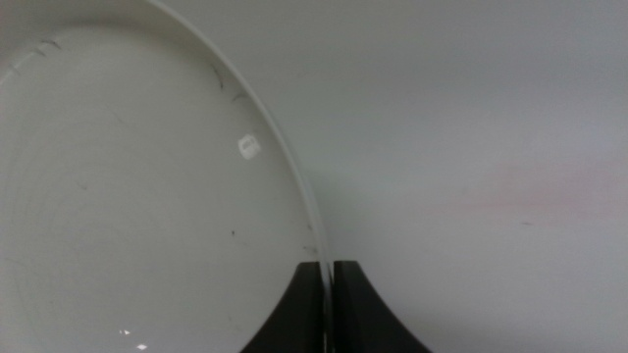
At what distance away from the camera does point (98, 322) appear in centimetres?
14.4

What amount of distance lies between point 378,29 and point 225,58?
0.307 ft

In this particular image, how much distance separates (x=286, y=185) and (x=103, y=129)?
0.114 m

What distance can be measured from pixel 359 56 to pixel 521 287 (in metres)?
0.156

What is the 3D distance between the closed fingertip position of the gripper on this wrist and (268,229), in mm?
28

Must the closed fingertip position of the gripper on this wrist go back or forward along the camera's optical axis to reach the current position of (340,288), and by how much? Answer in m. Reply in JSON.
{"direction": "back", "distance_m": 0.020}

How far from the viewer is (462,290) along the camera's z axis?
0.231m

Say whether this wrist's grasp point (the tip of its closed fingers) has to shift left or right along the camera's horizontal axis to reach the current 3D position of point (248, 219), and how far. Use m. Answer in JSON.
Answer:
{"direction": "left", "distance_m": 0.025}

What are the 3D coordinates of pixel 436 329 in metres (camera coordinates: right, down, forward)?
(0.066, 0.078, 0.229)

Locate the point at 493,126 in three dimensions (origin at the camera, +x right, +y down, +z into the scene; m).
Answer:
(0.101, -0.029, 0.242)

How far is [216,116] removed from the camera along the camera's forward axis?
129 millimetres

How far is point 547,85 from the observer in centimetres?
23.9

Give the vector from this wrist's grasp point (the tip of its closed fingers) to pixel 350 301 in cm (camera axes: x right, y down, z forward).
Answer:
(0.2, -0.6, -2.6)

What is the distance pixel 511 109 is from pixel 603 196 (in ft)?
0.206

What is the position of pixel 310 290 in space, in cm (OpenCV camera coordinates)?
(0.1, 2.5, 9.8)

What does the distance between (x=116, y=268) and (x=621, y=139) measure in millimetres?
240

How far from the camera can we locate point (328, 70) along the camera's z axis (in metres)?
0.272

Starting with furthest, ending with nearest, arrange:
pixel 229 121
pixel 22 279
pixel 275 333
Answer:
pixel 22 279
pixel 229 121
pixel 275 333

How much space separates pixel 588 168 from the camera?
0.226m

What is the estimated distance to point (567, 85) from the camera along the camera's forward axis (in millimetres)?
236

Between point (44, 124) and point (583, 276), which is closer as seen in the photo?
point (44, 124)

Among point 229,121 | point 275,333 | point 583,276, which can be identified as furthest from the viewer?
point 583,276

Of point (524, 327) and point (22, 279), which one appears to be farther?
point (524, 327)

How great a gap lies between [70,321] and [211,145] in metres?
0.077

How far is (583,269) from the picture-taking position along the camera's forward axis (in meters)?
0.218

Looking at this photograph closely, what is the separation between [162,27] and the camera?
0.243m
